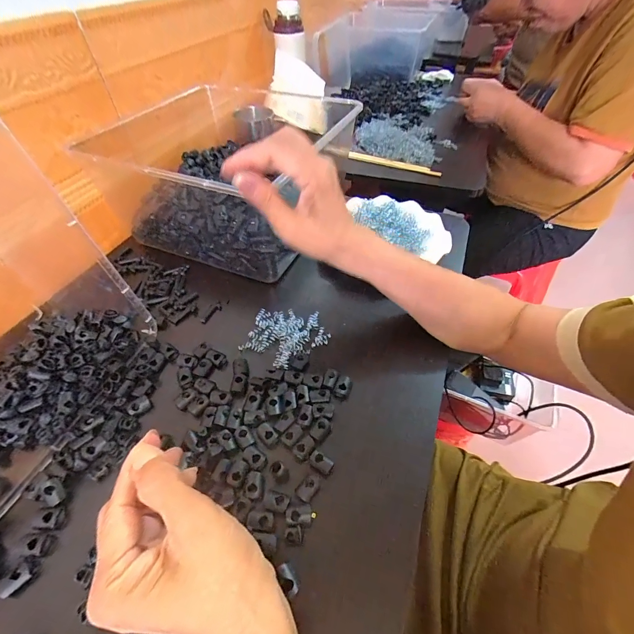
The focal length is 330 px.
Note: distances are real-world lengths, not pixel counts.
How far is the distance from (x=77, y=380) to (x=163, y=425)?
0.100 meters

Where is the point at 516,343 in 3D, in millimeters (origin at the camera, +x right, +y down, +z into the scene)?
(210, 28, 343)

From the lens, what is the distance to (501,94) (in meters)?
0.732

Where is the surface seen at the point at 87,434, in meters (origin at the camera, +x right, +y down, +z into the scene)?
(-0.211, 0.108, 0.299)

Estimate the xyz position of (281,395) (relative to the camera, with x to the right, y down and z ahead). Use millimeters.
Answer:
(-35, 78, 322)

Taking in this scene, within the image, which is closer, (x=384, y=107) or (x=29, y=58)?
(x=29, y=58)

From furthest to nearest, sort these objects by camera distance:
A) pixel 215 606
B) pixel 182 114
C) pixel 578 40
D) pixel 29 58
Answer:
pixel 578 40 > pixel 182 114 > pixel 29 58 > pixel 215 606

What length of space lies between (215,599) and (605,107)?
859 mm

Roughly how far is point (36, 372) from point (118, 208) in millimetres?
285

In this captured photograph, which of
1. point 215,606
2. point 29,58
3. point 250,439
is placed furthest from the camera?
point 29,58

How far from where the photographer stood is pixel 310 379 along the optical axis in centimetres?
33.4

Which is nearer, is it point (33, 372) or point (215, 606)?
point (215, 606)

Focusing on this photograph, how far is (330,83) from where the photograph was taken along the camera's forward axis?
3.321ft

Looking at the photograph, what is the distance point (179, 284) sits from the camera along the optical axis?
1.447 ft

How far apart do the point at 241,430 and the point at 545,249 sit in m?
0.891

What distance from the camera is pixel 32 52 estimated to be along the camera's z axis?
1.146 feet

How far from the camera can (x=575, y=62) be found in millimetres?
621

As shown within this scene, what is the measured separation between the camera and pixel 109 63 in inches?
17.08

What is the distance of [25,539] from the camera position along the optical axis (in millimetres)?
247

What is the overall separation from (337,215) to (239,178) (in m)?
0.087

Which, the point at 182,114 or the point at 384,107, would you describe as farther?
the point at 384,107

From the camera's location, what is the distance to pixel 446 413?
69.3 cm

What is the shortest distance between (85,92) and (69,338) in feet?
1.028
